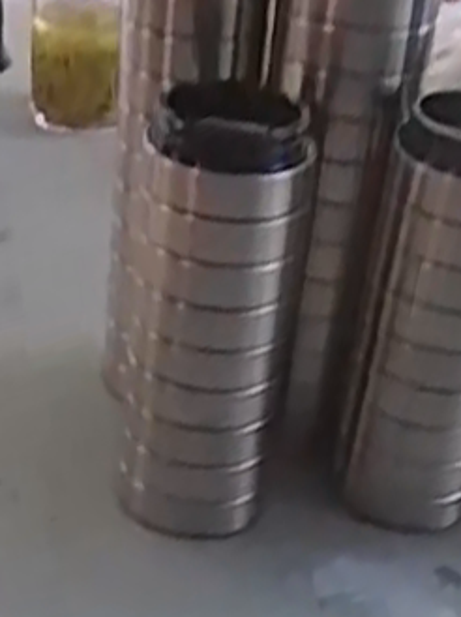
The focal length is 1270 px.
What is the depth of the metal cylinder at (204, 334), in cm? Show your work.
Edge pixels: (230, 78), (180, 534)
Physical size ≈ 19.3 cm
Size in the image = √((230 − 180)² + (534 − 78)²) = 459 px
Distance from the camera = focal length × physical size ÷ size in the image = 1270 × 19.3 ÷ 459 = 53.4 cm
